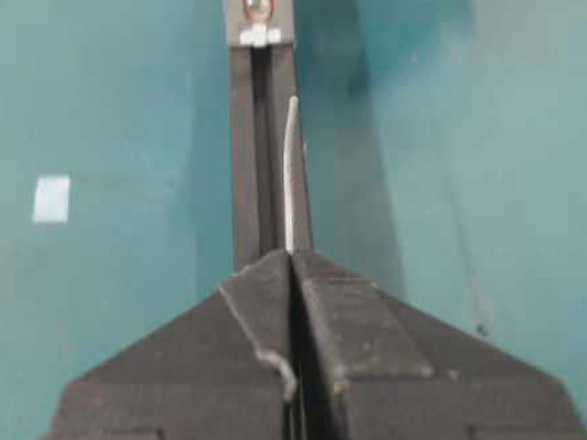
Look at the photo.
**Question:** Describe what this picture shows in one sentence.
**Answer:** A dark two-jawed gripper holds a thin grey wire above a teal surface, with a dark grooved rail with a metal end piece running up from behind the jaws.

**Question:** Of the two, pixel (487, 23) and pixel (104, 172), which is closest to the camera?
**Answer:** pixel (104, 172)

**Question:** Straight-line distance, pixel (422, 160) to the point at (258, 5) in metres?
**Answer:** 0.073 m

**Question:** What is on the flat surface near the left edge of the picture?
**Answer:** It is a small, pale rectangular patch.

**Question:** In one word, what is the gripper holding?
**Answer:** Wire

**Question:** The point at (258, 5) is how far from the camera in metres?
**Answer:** 0.249 m

